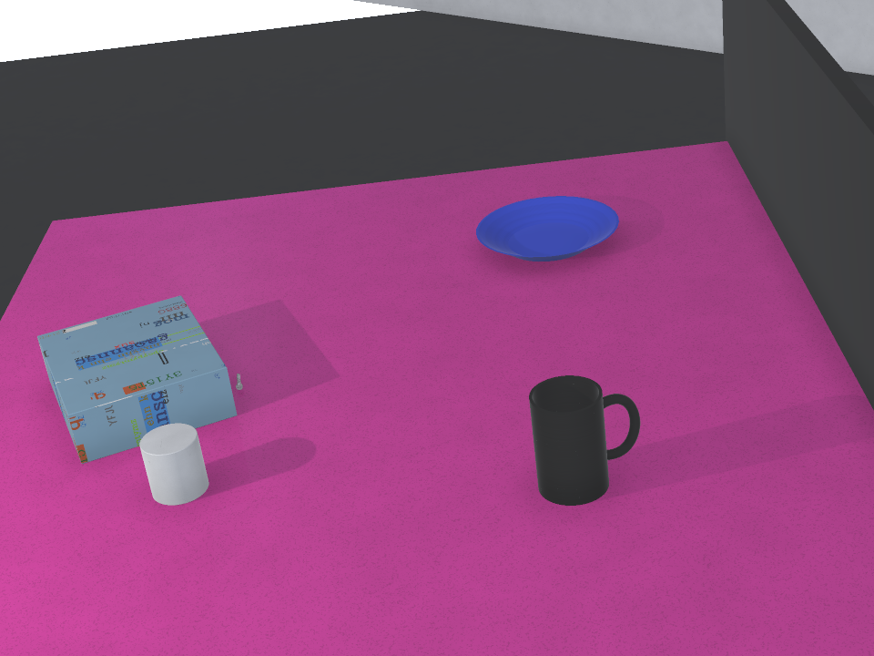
Prompt: What's the camera's distance to the box at [135, 376] (metres)?
Response: About 1.56 meters

Prompt: Check whether the distance from the camera to the spot at pixel [574, 500] is below 0.8 meters.
Response: No

Prompt: Estimate the extra distance from the camera to the plate at [547, 228] compared with the mug at [574, 438]. Report lengths in metres.
Response: About 0.57 meters

Prompt: For my depth test, please say which of the cylinder at [174, 464] and the spot at pixel [313, 654] is the farther object.
Response: The cylinder at [174, 464]

Prompt: Taking the spot at pixel [715, 640] as the closer one, how much farther is the spot at pixel [227, 393] (metres)?
Response: About 0.39 meters

Prompt: Compare the depth of the spot at pixel [525, 155] and the spot at pixel [750, 147]; which is closer to the camera?
Response: The spot at pixel [750, 147]

Prompt: how far away is the plate at [547, 228] from the box at [135, 376]
Report lengths in metres.
Response: About 0.61 meters

Prompt: How far away does the spot at pixel [198, 496] sit from the point where this was shot (metres)?
Response: About 1.45 meters

